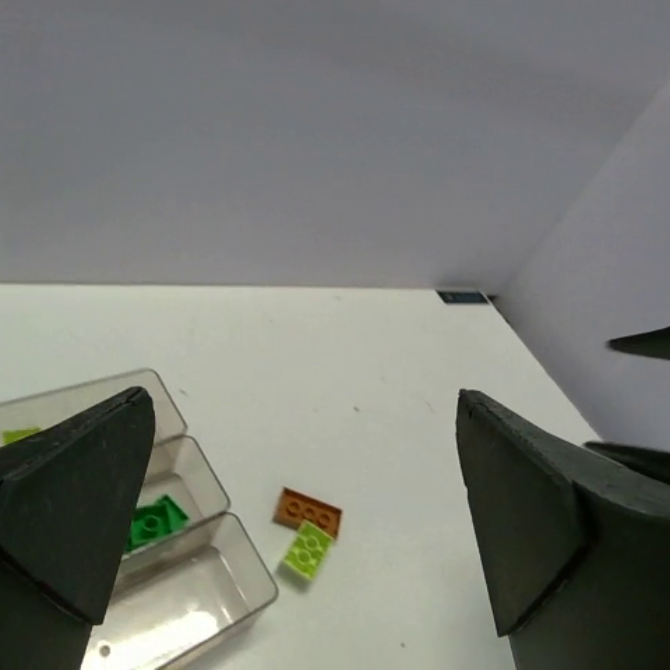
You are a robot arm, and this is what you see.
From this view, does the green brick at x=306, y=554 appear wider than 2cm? Yep
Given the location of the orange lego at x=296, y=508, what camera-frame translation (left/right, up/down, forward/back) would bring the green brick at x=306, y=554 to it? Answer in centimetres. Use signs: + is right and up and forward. (-1.1, 2.9, 4.1)
